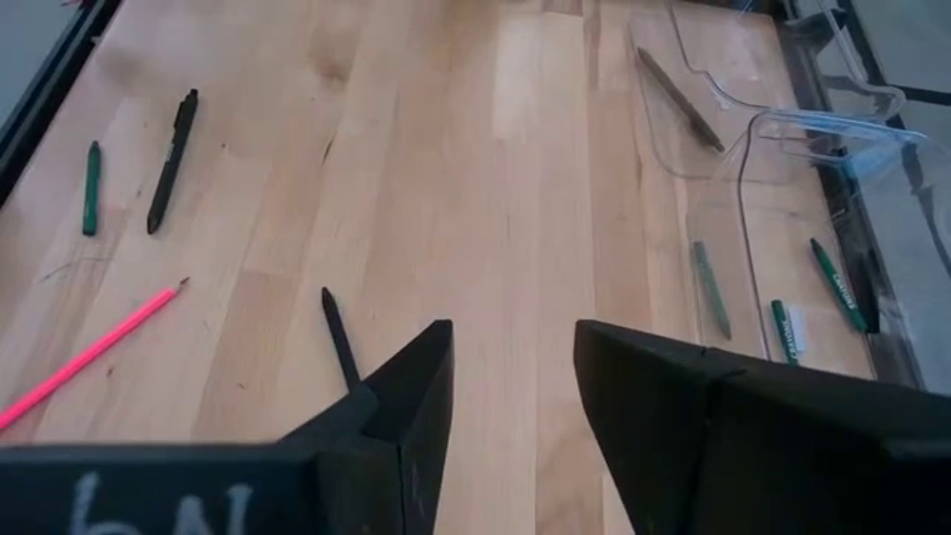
### Which one, the pink pencil at x=27, y=401 or the black pencil at x=335, y=324, is not the rightmost of the two?
the pink pencil

### Which direction, right or left, would the black pencil at x=335, y=324 travel in this view if relocated farther from the gripper on the same side?
left

